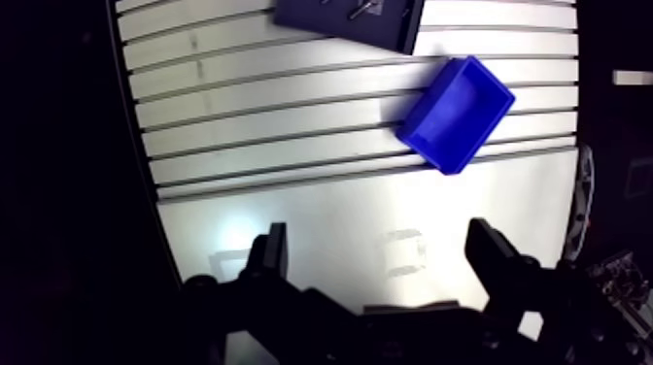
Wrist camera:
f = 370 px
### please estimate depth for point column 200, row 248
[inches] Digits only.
25.2

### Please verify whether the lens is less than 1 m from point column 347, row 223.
Yes

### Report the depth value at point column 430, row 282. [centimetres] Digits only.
68.5

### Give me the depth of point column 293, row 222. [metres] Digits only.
0.630

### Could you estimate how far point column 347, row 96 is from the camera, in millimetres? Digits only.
569

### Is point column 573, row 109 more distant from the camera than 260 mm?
Yes

